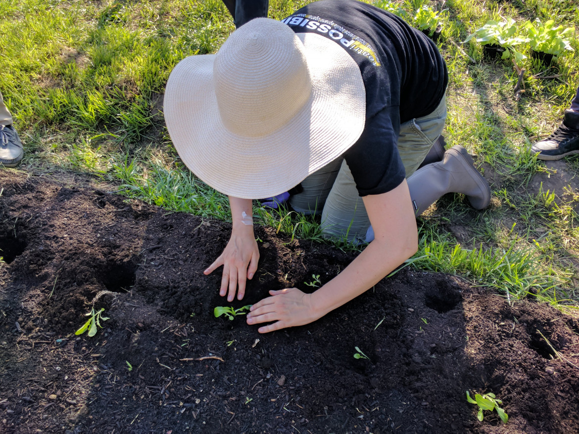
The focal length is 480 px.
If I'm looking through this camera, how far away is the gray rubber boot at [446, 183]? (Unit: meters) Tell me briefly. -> The camera is separated from the gray rubber boot at [446, 183] by 1.421 meters.
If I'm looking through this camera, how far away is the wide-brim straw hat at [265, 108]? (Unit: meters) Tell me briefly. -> The camera is separated from the wide-brim straw hat at [265, 108] by 0.800 meters.
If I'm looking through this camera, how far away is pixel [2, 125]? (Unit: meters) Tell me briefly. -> The camera is separated from pixel [2, 125] by 1.583 meters.
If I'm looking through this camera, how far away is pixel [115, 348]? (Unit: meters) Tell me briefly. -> The camera is separated from pixel [115, 348] by 1.048 meters.
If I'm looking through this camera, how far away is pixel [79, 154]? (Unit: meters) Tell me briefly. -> The camera is separated from pixel [79, 154] by 1.544 meters.
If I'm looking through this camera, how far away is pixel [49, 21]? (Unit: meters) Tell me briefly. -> The camera is separated from pixel [49, 21] by 2.022 meters.
